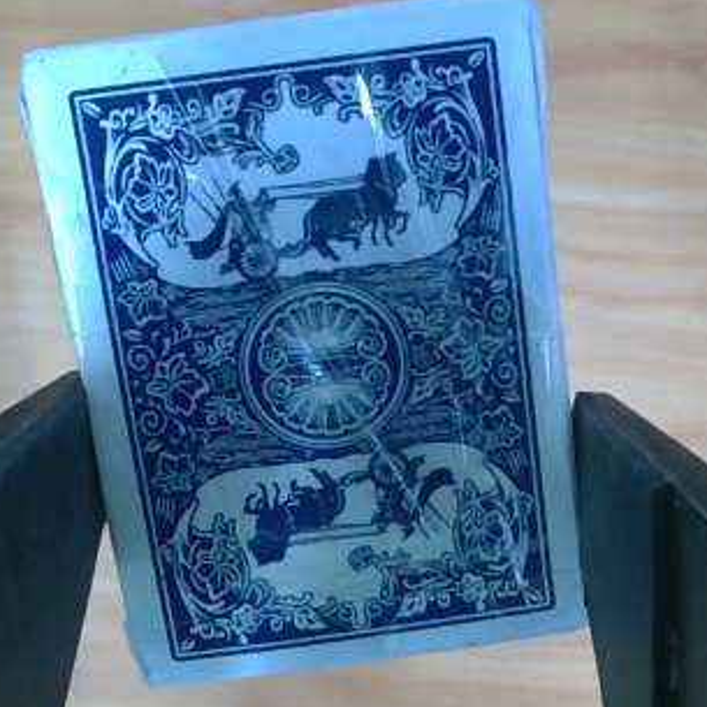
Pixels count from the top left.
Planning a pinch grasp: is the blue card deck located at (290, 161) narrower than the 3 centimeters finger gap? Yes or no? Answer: No
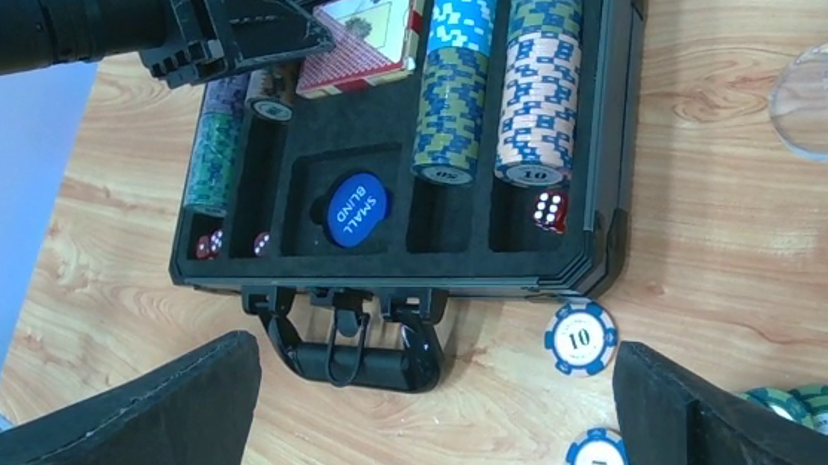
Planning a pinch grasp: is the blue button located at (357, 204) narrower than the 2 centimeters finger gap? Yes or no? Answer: No
